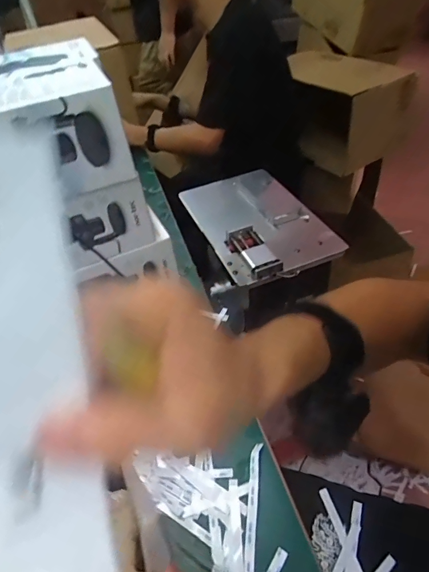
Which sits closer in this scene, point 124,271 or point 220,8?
point 124,271

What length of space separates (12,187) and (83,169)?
0.387 m

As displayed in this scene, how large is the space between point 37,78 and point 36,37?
924 mm

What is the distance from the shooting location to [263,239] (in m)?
0.718

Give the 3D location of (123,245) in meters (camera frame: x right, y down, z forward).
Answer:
(-0.135, -0.060, 0.581)

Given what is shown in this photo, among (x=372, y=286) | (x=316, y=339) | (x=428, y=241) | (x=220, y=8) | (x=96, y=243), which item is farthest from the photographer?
(x=428, y=241)

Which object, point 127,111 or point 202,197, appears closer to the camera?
point 202,197

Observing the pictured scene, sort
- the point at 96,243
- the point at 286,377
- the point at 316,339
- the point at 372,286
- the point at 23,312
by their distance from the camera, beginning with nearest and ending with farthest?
1. the point at 23,312
2. the point at 286,377
3. the point at 316,339
4. the point at 372,286
5. the point at 96,243

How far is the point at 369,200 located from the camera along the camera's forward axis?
147.8cm

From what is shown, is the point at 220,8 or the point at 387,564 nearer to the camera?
the point at 387,564

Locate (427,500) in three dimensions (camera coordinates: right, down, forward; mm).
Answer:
(553, 557, 1018)

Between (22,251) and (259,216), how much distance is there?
0.674m

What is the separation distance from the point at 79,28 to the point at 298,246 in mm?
1038

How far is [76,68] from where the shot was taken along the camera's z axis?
1.642ft

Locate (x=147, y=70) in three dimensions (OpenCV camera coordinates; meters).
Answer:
(-0.311, -1.004, 1.827)

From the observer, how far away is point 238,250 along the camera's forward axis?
2.285 feet

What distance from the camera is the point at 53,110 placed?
42.6cm

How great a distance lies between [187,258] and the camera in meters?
0.730

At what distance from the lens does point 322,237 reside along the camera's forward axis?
70.5 centimetres

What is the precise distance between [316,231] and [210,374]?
57.9cm

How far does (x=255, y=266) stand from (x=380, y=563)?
1.343 ft

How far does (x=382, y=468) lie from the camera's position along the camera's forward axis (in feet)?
3.533

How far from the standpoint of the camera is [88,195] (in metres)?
0.510
